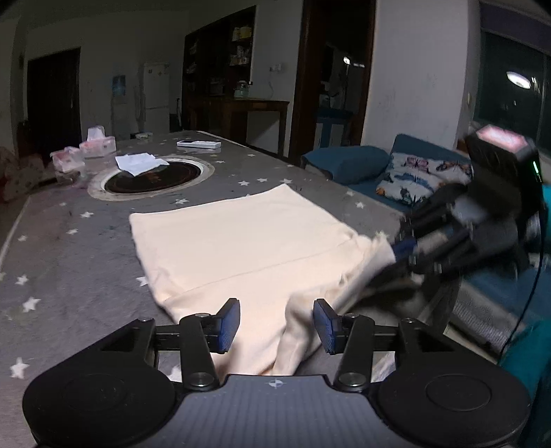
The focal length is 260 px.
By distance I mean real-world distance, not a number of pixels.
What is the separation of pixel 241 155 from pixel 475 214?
2.133 ft

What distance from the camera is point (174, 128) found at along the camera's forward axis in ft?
14.16

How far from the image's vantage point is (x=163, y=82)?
374.3 centimetres

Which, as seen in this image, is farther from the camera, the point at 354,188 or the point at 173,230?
the point at 354,188

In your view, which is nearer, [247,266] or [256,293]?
[256,293]

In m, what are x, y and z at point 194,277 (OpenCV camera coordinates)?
(-0.083, 0.054, 0.254)

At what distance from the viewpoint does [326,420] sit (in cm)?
4.2

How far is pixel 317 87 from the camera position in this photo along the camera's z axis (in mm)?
2494

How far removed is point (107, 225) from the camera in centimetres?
34.7

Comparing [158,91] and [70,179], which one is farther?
[158,91]

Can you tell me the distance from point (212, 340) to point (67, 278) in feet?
0.86

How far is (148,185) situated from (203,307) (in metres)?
0.39

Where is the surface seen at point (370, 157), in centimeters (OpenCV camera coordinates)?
(59.3, -42.1, 152.7)

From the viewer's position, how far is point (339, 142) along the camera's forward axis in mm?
3491

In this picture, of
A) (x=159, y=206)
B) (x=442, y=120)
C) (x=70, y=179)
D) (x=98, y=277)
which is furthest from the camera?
(x=442, y=120)

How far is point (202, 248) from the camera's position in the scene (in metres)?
0.30

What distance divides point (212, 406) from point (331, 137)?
3.57 meters

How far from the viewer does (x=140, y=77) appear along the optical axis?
355.1 centimetres

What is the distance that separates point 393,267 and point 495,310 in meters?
1.05

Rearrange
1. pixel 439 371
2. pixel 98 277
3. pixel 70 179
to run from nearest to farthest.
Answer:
pixel 439 371 < pixel 98 277 < pixel 70 179

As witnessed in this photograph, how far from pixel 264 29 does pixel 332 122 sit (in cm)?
150.9

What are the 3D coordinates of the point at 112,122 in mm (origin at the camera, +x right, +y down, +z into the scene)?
(-2914, -1882, 3765)

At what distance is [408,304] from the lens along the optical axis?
0.25m
